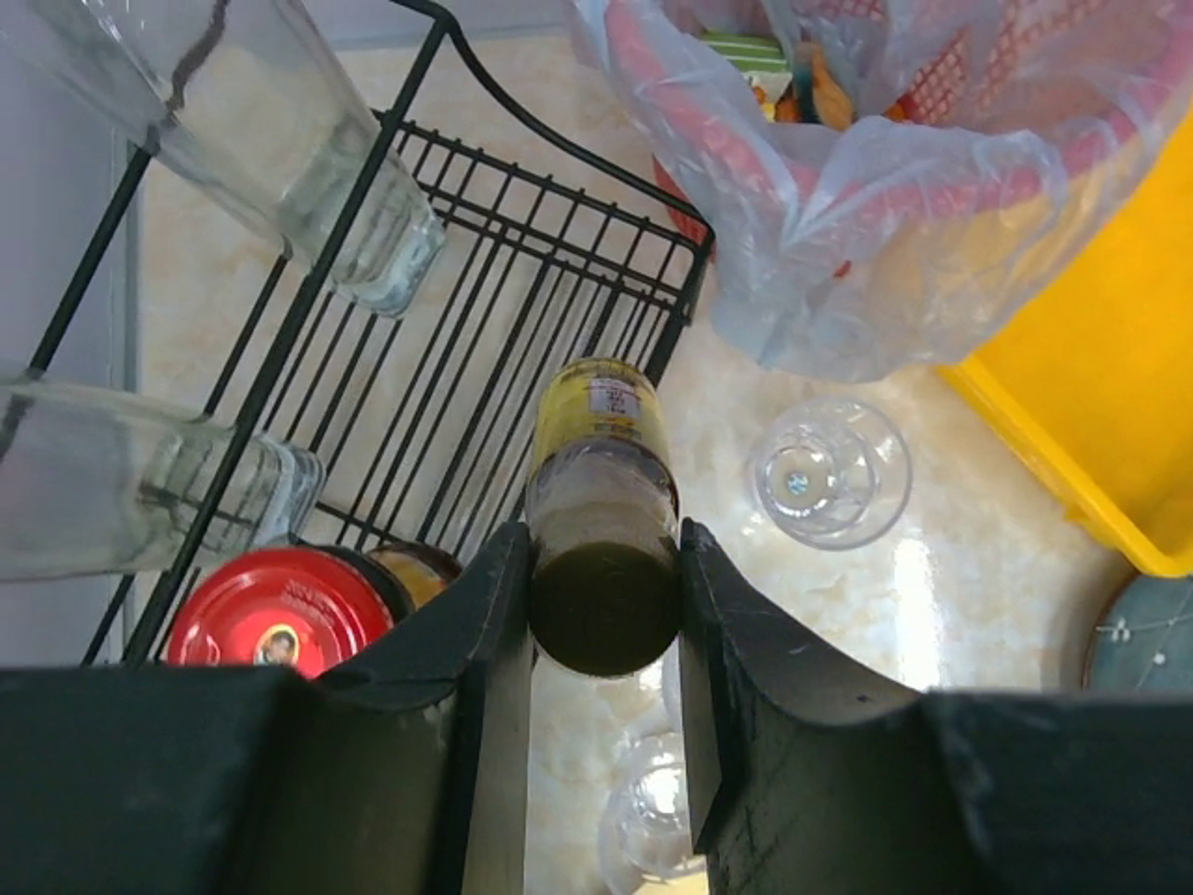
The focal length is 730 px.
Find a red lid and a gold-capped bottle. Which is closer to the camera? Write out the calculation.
Red lid: pixel (295, 606), depth ≈ 20.4 cm
Gold-capped bottle: pixel (603, 498), depth ≈ 14.2 cm
Compare the depths: 14.2 < 20.4
Closer to the camera: gold-capped bottle
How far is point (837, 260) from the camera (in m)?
0.270
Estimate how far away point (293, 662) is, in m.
0.202
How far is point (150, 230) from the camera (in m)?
0.511
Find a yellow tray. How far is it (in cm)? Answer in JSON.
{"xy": [1083, 383], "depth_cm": 47.7}
